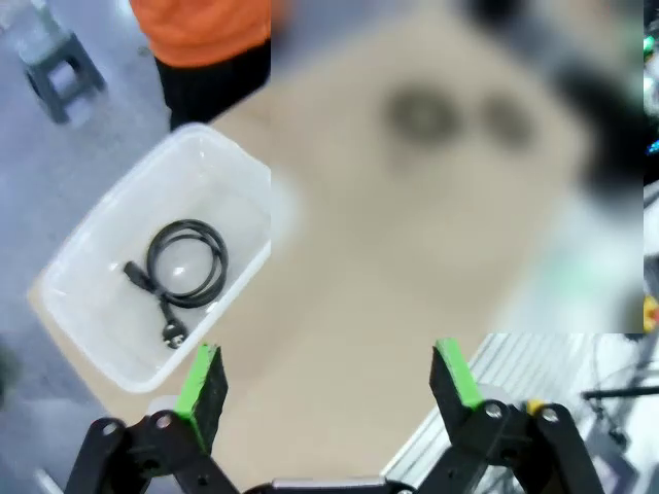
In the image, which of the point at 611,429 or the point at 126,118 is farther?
the point at 126,118

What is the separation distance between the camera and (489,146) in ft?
2.33

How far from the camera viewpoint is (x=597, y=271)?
2.756 ft

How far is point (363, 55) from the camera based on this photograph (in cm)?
72.5

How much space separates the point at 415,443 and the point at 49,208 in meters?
1.72

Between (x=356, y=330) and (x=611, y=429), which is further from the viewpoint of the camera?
(x=611, y=429)

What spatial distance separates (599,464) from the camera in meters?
0.63

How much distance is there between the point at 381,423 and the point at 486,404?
1.553 feet

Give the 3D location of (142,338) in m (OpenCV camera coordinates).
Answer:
(-0.267, 0.121, 0.486)

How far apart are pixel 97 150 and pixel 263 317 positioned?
4.879 feet

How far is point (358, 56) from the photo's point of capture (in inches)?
28.37

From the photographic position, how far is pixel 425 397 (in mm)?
541

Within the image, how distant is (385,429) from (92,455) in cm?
51.4

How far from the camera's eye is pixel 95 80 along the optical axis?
1.48 meters

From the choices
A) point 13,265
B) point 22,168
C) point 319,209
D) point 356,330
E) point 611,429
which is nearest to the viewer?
point 356,330

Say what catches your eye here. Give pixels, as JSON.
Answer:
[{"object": "clear bin", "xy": [102, 310]}]

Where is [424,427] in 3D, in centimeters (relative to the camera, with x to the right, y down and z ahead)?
(19.1, 34.1, 66.7)

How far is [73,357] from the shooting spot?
468mm
